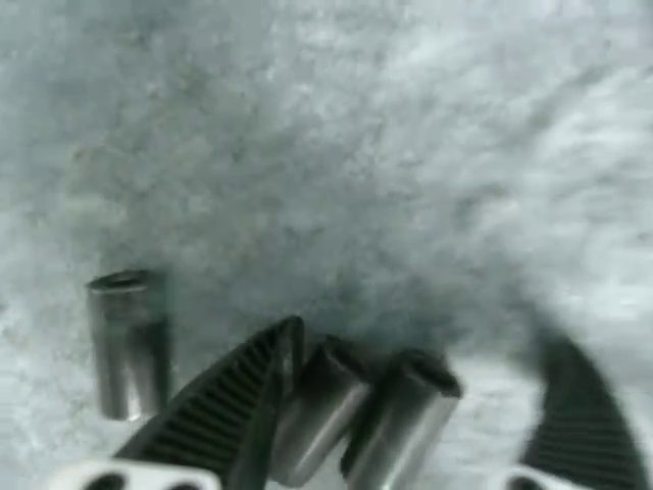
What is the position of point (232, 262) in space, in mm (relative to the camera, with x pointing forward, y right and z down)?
(114, -26, 4)

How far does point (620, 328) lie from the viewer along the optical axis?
106mm

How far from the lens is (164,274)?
0.385 ft

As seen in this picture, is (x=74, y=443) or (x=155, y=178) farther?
(x=74, y=443)

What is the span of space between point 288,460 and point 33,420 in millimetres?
84

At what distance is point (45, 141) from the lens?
0.372 ft

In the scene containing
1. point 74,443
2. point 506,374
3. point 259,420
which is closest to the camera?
point 259,420

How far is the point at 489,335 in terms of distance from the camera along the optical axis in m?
0.110

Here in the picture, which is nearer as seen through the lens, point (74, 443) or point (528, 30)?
point (528, 30)

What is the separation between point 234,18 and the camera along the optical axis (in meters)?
0.101

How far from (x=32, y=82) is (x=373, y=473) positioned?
0.396ft

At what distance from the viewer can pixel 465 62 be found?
9.7 centimetres

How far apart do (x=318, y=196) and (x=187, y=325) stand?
4.9cm

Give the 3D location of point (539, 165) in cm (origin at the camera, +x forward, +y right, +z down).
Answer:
(9.9, 4.3, -1.7)

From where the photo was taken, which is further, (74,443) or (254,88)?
(74,443)

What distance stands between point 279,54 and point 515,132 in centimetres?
5.4

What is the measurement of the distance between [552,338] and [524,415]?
0.021m

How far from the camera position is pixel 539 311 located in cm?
10.7

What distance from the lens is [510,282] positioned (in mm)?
106

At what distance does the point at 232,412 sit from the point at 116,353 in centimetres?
3.9

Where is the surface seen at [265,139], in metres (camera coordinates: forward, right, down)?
(0.106, -0.017, -0.024)

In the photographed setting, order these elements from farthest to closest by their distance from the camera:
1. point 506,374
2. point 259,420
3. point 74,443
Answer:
point 74,443
point 506,374
point 259,420

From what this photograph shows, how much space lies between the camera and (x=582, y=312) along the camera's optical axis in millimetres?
106
